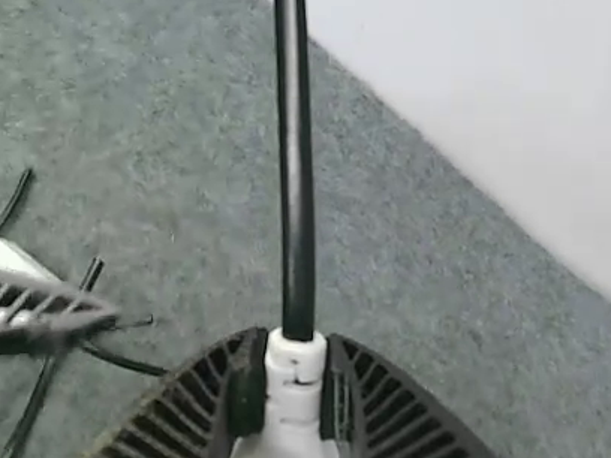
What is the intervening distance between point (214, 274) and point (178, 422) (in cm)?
29.0

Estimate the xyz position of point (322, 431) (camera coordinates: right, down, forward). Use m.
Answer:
(0.003, 0.035, 0.116)

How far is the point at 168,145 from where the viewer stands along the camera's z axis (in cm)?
40.6

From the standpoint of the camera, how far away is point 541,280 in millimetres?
459

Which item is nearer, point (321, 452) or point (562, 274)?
point (321, 452)

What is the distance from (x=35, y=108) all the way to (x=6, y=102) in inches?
0.57

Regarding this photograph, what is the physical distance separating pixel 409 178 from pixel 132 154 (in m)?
0.180

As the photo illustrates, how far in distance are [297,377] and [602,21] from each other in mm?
317

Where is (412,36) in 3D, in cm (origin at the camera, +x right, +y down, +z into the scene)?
(6.8, -12.3, 43.0)

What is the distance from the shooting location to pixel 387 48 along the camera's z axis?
17.62 inches

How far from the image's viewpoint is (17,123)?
0.382m

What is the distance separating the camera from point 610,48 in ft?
1.173

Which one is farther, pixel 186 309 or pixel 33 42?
pixel 33 42

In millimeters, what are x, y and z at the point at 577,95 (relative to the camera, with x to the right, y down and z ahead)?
(158, -78, 387)

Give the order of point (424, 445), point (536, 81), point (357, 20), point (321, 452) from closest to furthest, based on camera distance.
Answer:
point (424, 445) → point (321, 452) → point (536, 81) → point (357, 20)

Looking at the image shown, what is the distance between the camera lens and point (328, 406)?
0.113 metres

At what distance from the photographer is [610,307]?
46.8 cm

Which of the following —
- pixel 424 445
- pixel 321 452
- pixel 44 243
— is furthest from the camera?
pixel 44 243

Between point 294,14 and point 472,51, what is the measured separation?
0.328m

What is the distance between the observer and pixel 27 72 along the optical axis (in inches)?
15.58

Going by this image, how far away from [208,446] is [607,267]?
1.391 feet

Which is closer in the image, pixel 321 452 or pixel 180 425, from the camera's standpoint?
pixel 180 425

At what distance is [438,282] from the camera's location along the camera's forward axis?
43.0 centimetres
